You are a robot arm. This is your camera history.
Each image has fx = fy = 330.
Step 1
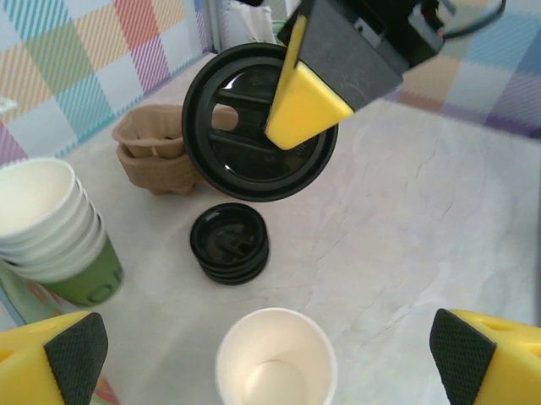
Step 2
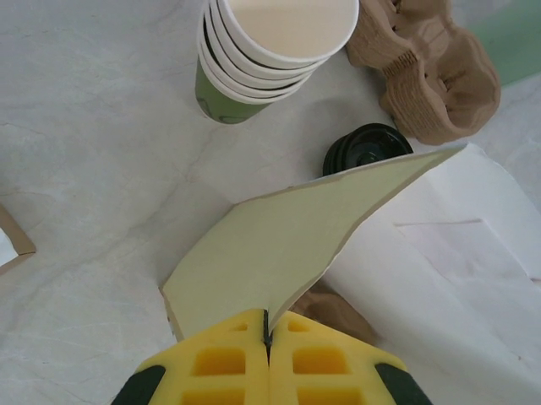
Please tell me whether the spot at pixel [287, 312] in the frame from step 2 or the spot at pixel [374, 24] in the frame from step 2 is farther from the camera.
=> the spot at pixel [374, 24] in the frame from step 2
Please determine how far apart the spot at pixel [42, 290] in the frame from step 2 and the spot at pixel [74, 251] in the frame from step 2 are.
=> about 4.0 cm
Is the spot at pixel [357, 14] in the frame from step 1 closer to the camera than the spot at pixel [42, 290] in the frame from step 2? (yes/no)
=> yes
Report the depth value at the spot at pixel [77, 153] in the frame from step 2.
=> about 29.7 cm
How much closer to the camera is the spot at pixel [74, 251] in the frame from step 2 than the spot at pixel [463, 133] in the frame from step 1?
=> 29.7 cm
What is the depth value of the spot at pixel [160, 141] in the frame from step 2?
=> about 32.3 cm
